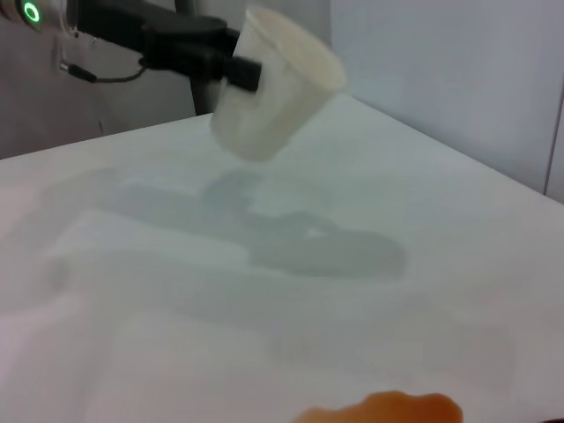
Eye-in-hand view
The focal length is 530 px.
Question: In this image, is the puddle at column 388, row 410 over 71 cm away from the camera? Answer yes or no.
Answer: no

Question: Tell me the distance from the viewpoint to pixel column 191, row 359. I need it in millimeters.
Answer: 377

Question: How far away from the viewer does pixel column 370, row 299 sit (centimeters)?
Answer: 42.0

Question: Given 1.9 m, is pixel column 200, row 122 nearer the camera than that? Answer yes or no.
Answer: yes

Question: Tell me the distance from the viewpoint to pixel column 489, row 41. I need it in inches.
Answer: 22.1

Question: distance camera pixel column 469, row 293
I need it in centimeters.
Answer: 41.9

